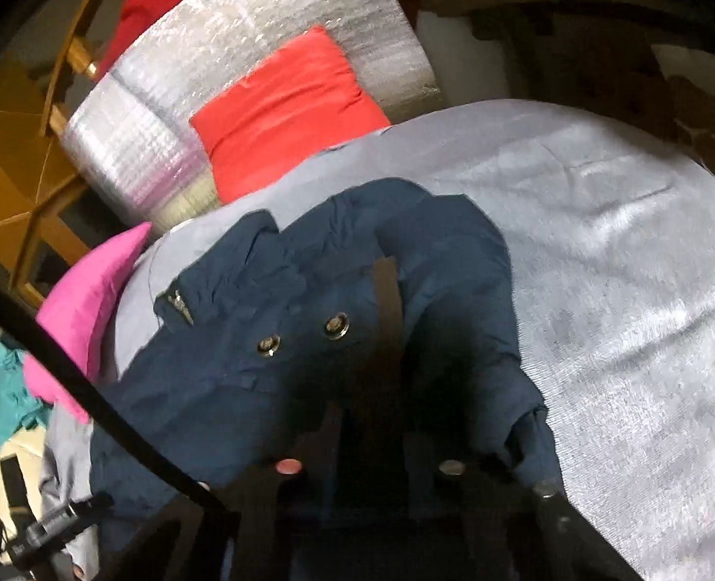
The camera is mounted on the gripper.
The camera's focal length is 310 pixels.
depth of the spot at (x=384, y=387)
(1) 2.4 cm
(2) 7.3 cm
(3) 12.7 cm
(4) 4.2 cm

(3) 12.7 cm

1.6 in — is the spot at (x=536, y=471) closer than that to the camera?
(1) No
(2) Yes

(1) No

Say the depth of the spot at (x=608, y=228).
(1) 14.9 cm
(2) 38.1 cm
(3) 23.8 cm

(1) 14.9 cm

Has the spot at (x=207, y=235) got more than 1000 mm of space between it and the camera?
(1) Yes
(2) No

(2) No

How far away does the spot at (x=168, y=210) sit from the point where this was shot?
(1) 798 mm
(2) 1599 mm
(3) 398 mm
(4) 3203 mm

(1) 798 mm

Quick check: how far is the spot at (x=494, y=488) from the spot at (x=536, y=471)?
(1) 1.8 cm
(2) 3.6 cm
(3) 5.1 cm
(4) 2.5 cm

(2) 3.6 cm

